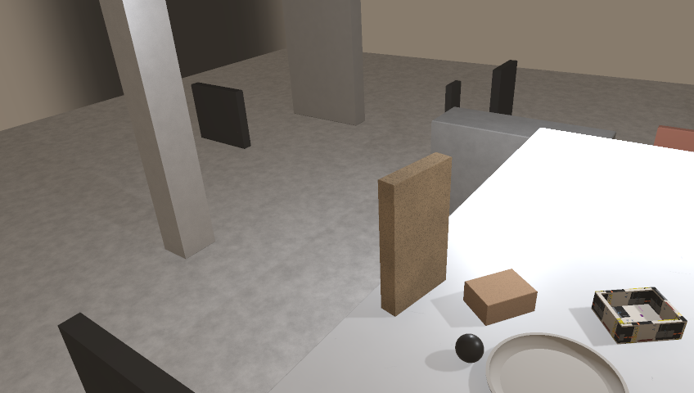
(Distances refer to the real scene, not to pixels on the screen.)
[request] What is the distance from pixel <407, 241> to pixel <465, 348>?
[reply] 17.2 centimetres
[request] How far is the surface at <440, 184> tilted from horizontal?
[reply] 90 degrees
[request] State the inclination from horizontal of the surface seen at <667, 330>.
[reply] 90 degrees
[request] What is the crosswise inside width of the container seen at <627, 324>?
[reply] 6.6 centimetres
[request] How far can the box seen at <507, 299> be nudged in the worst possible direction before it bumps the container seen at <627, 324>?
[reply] 8.9 centimetres
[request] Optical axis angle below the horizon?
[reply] 28 degrees
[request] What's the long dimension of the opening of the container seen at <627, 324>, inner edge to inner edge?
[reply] 8.2 centimetres
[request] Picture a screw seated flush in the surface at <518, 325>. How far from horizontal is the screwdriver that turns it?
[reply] 90 degrees
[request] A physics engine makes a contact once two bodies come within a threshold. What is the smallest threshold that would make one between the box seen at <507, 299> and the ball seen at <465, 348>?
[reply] 5.5 centimetres
